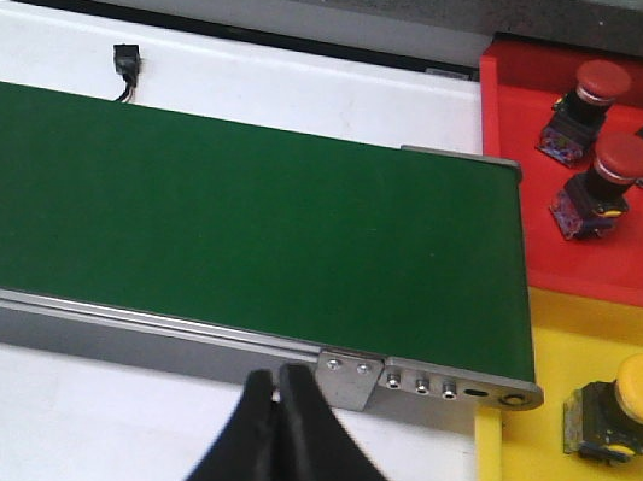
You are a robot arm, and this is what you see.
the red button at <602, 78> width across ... 3.4 cm.
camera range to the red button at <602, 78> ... 42.2 cm.
